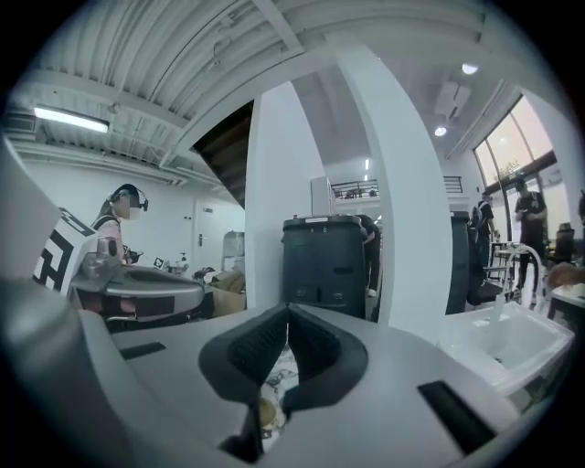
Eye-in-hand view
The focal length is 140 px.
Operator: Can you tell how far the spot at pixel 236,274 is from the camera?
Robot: Approximately 1.35 metres.
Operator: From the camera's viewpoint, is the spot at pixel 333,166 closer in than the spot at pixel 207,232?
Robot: no
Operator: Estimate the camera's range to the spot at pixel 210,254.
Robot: It's 3.39 metres away.
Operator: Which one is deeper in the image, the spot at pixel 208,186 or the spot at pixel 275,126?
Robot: The spot at pixel 208,186, by depth.
